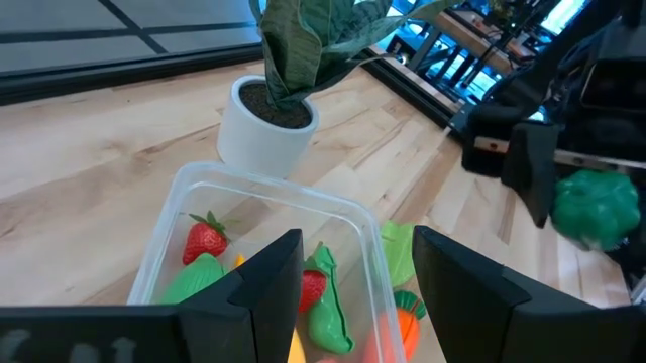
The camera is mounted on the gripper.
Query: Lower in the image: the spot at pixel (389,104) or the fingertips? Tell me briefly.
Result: The fingertips are lower in the image.
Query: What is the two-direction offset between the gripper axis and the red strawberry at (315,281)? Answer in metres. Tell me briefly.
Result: Approximately 0.019 metres to the left and 0.105 metres down.
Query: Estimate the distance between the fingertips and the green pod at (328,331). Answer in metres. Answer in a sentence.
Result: The green pod at (328,331) is 0.163 metres away.
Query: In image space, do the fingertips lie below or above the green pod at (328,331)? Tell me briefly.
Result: In the shot, the fingertips are above the green pod at (328,331).
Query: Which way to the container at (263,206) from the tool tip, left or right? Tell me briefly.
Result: Easy: left.
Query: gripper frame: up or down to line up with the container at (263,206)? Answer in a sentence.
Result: In the gripper's own frame, the vertical direction toward the container at (263,206) is down.
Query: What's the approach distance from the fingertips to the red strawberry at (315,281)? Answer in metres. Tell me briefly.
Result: Still 0.120 metres.
